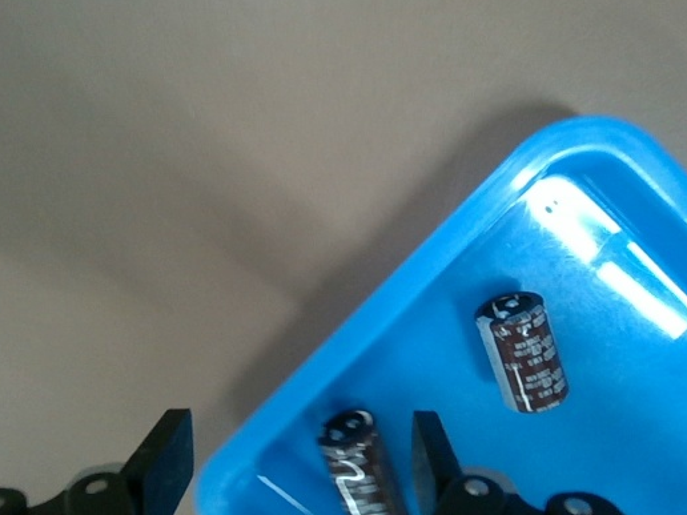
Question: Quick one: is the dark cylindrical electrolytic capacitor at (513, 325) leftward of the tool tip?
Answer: Nope.

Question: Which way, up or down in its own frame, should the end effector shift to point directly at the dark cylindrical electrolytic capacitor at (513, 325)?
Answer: Move up.

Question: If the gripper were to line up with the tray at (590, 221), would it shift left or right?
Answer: Confirmed: right.

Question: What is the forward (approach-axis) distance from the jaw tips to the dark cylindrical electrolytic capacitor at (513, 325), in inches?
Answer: About 2.1 in along the axis.

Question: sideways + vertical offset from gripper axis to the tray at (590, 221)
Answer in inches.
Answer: The gripper should go 4.9 in to the right and 2.8 in up.

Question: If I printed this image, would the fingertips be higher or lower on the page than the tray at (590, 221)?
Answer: The fingertips are lower in the image.

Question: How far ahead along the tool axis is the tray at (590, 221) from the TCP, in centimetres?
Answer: I'd say 7.1 cm.

